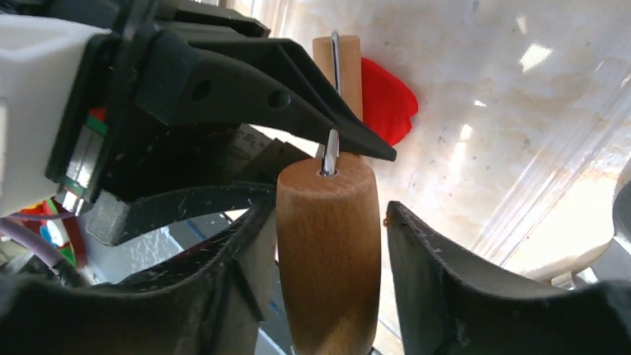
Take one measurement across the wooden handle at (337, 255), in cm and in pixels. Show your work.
Real size: about 3.3 cm
Edge pixels: (279, 258), (380, 254)
Apparent size = sqrt((380 - 279)^2 + (258 - 254)^2) = 101 px
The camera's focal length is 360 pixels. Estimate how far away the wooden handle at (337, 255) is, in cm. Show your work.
Depth = focal length * real size / apparent size = 360 * 3.3 / 101 = 11.8 cm
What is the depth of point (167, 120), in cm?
9.7
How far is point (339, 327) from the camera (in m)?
0.11
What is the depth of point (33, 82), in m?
0.08
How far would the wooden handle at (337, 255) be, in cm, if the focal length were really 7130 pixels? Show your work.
Depth = focal length * real size / apparent size = 7130 * 3.3 / 101 = 233.0 cm
